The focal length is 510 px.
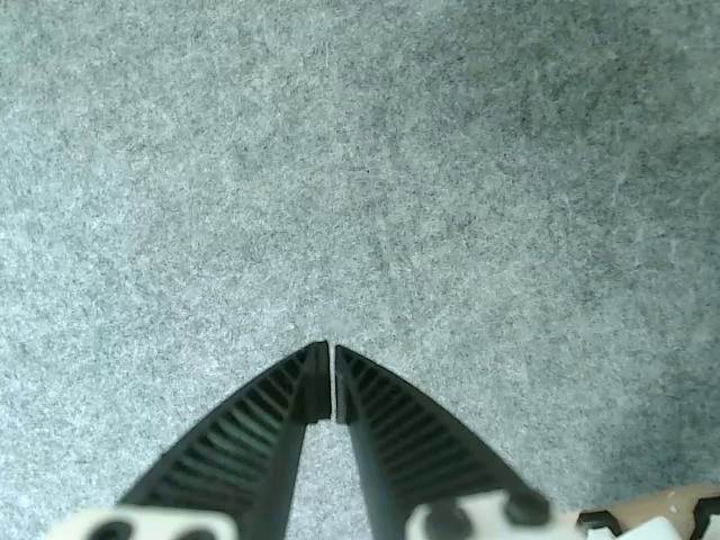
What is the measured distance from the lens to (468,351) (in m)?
0.250

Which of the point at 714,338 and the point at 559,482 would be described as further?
the point at 559,482

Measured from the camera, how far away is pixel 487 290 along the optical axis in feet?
0.799

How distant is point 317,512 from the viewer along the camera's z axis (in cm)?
28.3

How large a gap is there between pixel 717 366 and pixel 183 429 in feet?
0.897

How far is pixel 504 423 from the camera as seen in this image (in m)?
0.253

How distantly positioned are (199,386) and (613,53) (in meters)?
0.260

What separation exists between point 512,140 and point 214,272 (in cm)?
16.2

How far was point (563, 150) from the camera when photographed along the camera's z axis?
22.6 centimetres

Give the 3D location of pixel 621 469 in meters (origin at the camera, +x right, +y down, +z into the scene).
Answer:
(0.127, 0.096, 0.246)

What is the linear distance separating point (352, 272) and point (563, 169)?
0.108m

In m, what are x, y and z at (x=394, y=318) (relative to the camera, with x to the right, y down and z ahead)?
(0.018, 0.024, 0.255)

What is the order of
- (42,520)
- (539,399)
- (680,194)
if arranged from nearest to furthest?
1. (680,194)
2. (539,399)
3. (42,520)

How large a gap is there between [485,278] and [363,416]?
6.15 inches

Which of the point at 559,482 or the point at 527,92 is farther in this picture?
the point at 559,482

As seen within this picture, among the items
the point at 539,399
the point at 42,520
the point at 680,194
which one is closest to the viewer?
the point at 680,194

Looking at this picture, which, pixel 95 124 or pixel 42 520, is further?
pixel 42 520

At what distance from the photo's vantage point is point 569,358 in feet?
0.794

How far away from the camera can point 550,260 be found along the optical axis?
236mm

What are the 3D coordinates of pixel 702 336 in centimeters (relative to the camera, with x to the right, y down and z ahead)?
(15.5, 3.0, 23.0)

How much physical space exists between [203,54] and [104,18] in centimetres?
5.6

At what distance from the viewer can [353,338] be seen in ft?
0.855

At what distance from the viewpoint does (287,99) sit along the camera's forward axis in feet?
0.803
